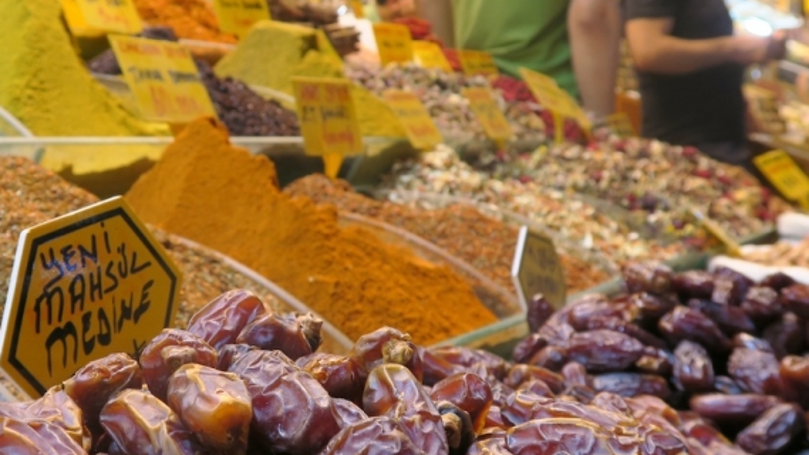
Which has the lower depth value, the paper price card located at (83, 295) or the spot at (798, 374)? The paper price card located at (83, 295).
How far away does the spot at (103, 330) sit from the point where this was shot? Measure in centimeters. Around 67.4 centimeters.
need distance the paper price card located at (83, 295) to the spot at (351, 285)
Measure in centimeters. Around 26.7 centimeters.
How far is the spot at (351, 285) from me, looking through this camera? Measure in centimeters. Around 87.7 centimeters.
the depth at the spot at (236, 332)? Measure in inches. Around 23.6 inches.
